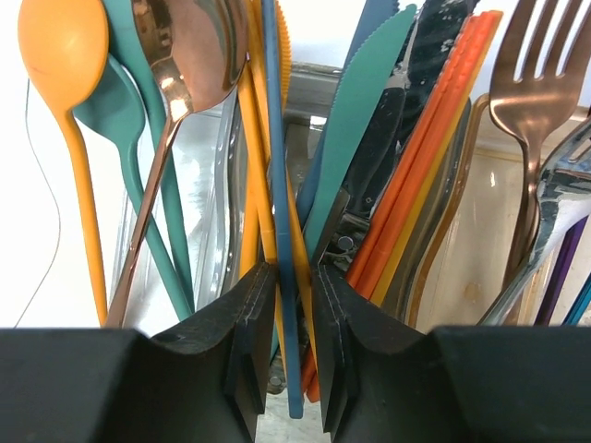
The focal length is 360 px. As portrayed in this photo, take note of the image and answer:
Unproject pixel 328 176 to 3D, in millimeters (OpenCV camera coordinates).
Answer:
(13, -16, 135)

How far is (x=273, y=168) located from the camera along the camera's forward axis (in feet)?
0.415

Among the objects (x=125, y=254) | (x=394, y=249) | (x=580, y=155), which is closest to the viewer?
(x=580, y=155)

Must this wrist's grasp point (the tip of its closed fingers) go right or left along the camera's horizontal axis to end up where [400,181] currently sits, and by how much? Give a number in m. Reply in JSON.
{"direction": "right", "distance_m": 0.042}

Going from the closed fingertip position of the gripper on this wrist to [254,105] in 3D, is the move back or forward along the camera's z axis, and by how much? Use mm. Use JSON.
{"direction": "back", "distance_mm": 27}

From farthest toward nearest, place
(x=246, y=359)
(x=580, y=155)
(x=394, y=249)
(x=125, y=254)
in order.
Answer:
1. (x=125, y=254)
2. (x=394, y=249)
3. (x=580, y=155)
4. (x=246, y=359)

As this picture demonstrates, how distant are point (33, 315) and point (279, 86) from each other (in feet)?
0.680

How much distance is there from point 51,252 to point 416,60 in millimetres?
217

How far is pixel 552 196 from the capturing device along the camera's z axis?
117 mm

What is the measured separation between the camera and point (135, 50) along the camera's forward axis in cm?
12.1

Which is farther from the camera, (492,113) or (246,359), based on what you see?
(492,113)

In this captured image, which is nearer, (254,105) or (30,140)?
(254,105)

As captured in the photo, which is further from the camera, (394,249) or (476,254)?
(476,254)

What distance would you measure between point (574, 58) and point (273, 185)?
3.95 inches

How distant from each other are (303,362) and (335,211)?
0.245ft

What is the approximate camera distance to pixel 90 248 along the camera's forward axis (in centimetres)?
16.9

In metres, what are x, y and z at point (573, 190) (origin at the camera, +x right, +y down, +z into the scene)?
(0.088, -0.009, 0.113)

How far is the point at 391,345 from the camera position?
0.065m

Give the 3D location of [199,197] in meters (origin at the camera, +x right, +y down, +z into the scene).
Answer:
(-0.051, -0.013, 0.200)

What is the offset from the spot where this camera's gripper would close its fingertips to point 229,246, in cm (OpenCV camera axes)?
(-2.4, -0.7, 0.5)

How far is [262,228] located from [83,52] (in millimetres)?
84

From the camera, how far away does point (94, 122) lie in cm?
14.6

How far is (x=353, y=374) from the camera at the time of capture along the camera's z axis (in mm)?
65

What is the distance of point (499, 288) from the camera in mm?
187

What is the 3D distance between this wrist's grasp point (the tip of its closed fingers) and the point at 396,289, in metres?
0.048

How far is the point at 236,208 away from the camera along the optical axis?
14.5cm

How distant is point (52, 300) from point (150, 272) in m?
0.065
